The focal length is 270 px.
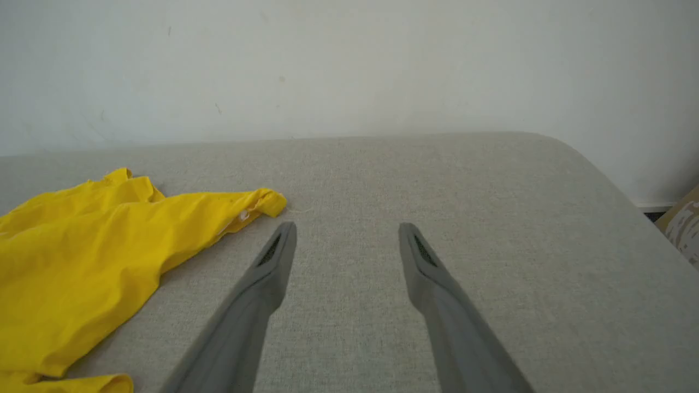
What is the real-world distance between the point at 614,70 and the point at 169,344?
657mm

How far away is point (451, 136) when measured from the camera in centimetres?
37.6

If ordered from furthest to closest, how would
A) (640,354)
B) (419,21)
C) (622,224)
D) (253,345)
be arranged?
1. (419,21)
2. (622,224)
3. (640,354)
4. (253,345)

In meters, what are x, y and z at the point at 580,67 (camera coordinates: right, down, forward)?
(0.363, -0.197, 0.403)

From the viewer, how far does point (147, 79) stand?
44.6 cm

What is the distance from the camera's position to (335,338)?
0.610ft

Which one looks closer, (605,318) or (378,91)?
(605,318)

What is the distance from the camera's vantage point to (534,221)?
0.844ft

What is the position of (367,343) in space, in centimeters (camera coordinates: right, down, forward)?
(1.4, 10.1, 18.3)

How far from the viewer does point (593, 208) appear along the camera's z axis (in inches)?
10.98

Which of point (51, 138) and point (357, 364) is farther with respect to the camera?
point (51, 138)

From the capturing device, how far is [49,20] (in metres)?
0.380

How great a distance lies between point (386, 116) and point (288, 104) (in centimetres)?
17.2

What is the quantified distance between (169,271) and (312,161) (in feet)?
0.622

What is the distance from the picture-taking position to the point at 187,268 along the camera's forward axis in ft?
0.744

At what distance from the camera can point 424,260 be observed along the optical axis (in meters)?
0.088

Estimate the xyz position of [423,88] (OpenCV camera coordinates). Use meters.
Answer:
(0.125, -0.172, 0.436)

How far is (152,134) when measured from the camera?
522 mm

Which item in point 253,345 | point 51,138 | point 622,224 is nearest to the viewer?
point 253,345

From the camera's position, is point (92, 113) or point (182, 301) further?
point (92, 113)

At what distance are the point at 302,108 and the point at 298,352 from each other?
0.389 meters

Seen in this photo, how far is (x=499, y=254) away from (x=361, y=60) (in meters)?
0.330

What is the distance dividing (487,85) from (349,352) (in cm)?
43.6
